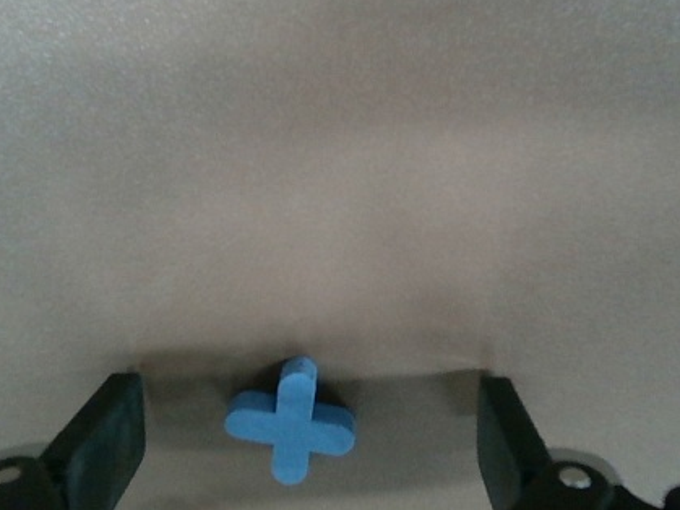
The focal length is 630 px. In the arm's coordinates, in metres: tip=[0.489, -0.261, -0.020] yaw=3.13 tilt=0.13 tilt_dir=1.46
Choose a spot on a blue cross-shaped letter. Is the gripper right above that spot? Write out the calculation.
Blue cross-shaped letter: pixel (302, 427)
Going straight down, the gripper lands at: (309, 417)
Error right in the image ≈ 0.001 m
Error up in the image ≈ 0.010 m
Image right, in the arm's axes = (cos(yaw), sin(yaw)) = (cos(3.13), sin(3.13)) = (-1.000, 0.012)
Image up, in the arm's axes = (-sin(yaw), cos(yaw)) = (-0.012, -1.000)
Move = error right * image right + error up * image up = 0.001 * (-1.000, 0.012) + 0.010 * (-0.012, -1.000) = (-0.001, -0.010) m
Target = tip + move = (0.489, -0.261) + (-0.001, -0.010) = (0.488, -0.271) m
Distance to move = sqrt((-0.001)^2 + (-0.010)^2) = 0.010 m
Lined up (within 0.02 m)? 0.010 < 0.02, so yes
